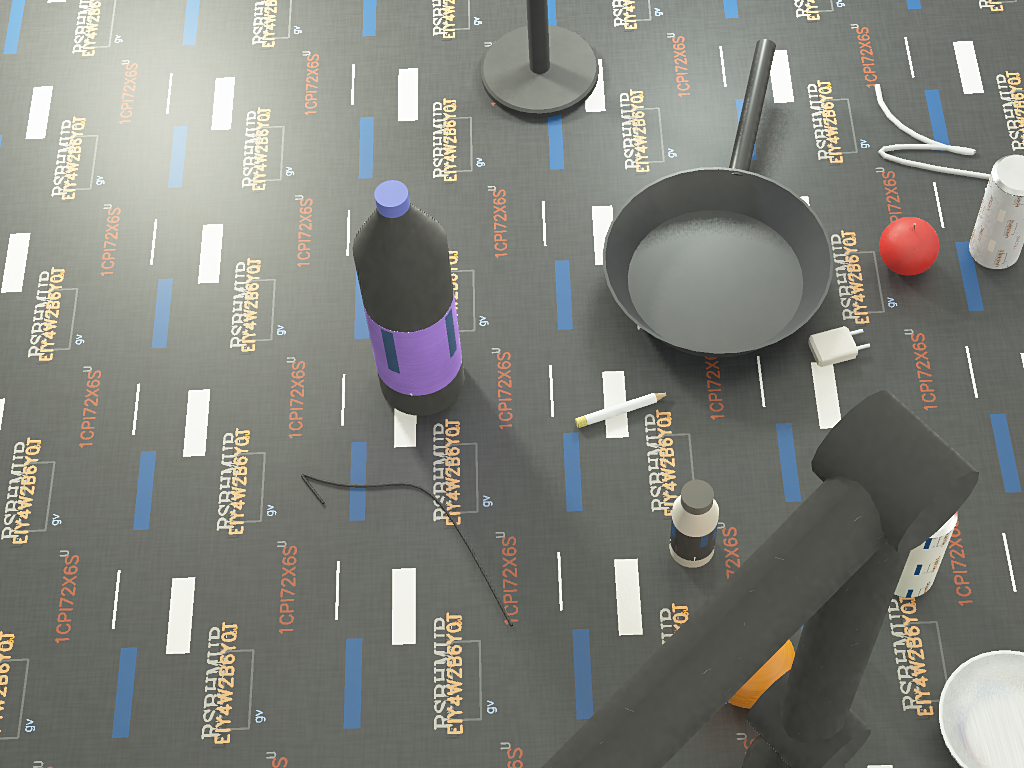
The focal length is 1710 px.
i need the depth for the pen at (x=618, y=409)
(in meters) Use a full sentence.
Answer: The camera depth at the pen at (x=618, y=409) is 1.74 meters.
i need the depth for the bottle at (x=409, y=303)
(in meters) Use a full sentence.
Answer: The camera depth at the bottle at (x=409, y=303) is 1.58 meters.
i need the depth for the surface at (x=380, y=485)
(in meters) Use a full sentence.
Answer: The camera depth at the surface at (x=380, y=485) is 1.71 meters.
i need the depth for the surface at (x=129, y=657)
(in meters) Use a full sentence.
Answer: The camera depth at the surface at (x=129, y=657) is 1.63 meters.
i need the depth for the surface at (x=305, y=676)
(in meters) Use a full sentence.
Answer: The camera depth at the surface at (x=305, y=676) is 1.61 meters.
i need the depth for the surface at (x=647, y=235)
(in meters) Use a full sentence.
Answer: The camera depth at the surface at (x=647, y=235) is 1.86 meters.
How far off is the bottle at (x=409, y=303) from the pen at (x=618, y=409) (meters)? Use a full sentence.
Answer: distance from the pen at (x=618, y=409) to the bottle at (x=409, y=303) is roughly 0.27 meters
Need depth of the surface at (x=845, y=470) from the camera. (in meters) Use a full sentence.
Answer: In camera coordinates, the surface at (x=845, y=470) has a depth of 1.04 meters.
